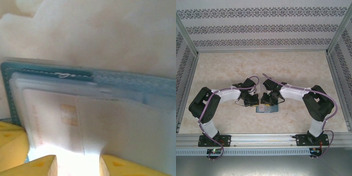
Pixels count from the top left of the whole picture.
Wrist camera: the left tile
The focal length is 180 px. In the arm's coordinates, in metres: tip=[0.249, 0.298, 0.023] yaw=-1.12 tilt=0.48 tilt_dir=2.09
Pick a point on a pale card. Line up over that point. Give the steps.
Pale card: at (55, 121)
Spot straight below the gripper: (86, 152)
Offset right in the picture ~ -0.019 m
Offset up in the picture ~ 0.016 m
Picture right, in the arm's axes = (cos(yaw), sin(yaw)) = (cos(-1.12), sin(-1.12)) = (0.436, -0.900)
Picture up, in the arm's axes = (-sin(yaw), cos(yaw)) = (0.900, 0.436)
Move = offset right * picture right + offset up * picture up = -0.019 * (0.436, -0.900) + 0.016 * (0.900, 0.436) = (0.006, 0.024) m
Target = tip + move = (0.249, 0.298) + (0.006, 0.024) = (0.255, 0.322) m
Distance to move = sqrt(0.006**2 + 0.024**2) = 0.025 m
Lined up already (within 0.02 m)? 0.025 >= 0.02, so no
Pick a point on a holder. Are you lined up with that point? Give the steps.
Holder: at (46, 72)
Spot straight below the gripper: (86, 152)
Offset right in the picture ~ -0.025 m
Offset up in the picture ~ 0.042 m
Picture right, in the arm's axes = (cos(yaw), sin(yaw)) = (cos(-1.12), sin(-1.12)) = (0.436, -0.900)
Picture up, in the arm's axes = (-sin(yaw), cos(yaw)) = (0.900, 0.436)
Move = offset right * picture right + offset up * picture up = -0.025 * (0.436, -0.900) + 0.042 * (0.900, 0.436) = (0.027, 0.041) m
Target = tip + move = (0.249, 0.298) + (0.027, 0.041) = (0.276, 0.339) m
Distance to move = sqrt(0.027**2 + 0.041**2) = 0.049 m
Lined up (within 0.02 m)? 0.049 >= 0.02, so no
